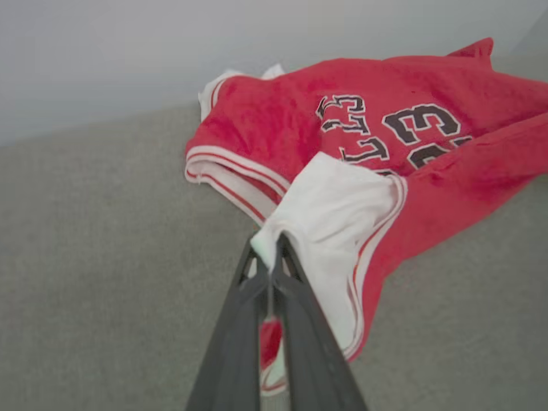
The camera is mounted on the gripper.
Relative to the camera, point x=17, y=285 sits at a depth of 22.4 centimeters.
The nearer to the camera, of point x=60, y=170 and point x=522, y=333, is point x=522, y=333.
The distance from the camera to point x=308, y=116 is 26.5 centimeters.
Between point x=522, y=333 and point x=528, y=272, the distance is 5.0 centimeters.
Point x=60, y=170 and point x=97, y=310 sit about 15.6 centimeters from each other.
From the lens, point x=97, y=310 is about 21.4 centimeters away.
